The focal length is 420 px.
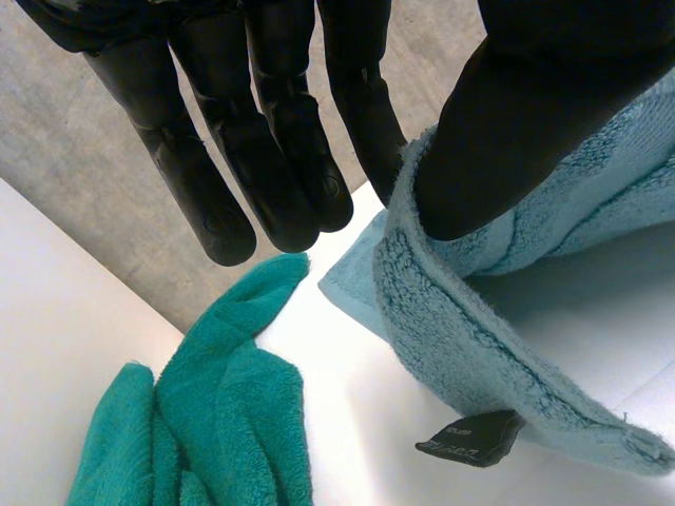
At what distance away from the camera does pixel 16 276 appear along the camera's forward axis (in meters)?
0.46

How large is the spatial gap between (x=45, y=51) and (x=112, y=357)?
16.28 inches

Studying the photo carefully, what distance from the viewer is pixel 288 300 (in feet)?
1.61

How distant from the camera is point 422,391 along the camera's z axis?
0.836 ft

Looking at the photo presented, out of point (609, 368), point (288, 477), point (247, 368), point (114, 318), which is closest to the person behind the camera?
point (609, 368)

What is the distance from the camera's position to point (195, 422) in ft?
1.14

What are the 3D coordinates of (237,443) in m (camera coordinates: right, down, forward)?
(-0.064, 0.119, 0.261)

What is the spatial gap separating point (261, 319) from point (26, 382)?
0.22 meters

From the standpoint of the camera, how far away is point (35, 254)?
51.3cm

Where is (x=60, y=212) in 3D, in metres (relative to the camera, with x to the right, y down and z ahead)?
(-0.410, -0.065, 0.606)

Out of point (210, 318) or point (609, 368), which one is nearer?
point (609, 368)

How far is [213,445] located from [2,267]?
336 millimetres

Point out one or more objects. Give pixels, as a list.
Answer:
- small black label (471, 439)

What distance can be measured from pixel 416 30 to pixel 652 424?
62.2cm

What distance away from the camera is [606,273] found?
232 millimetres

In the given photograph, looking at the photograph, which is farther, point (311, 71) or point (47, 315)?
point (311, 71)

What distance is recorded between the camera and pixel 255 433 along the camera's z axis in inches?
11.20

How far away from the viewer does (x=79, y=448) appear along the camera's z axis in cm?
37.0
